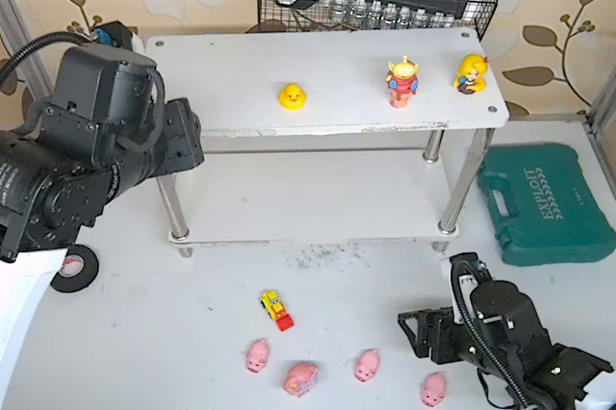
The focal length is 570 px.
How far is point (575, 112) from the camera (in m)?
1.241
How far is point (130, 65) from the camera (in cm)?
41.0
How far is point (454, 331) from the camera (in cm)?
75.1
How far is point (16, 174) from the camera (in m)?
0.361
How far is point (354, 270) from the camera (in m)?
0.994
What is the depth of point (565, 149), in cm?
110.5
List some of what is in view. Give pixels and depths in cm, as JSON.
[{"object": "large pink pig toy", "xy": [297, 379], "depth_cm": 82.4}, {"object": "yellow red toy car", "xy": [274, 302], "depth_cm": 93.0}, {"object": "alien figure toy", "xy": [402, 83], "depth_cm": 71.7}, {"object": "yellow bear toy", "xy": [469, 78], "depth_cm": 76.0}, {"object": "yellow rubber duck", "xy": [291, 97], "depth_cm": 73.9}, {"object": "green plastic tool case", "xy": [540, 204], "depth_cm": 101.1}]
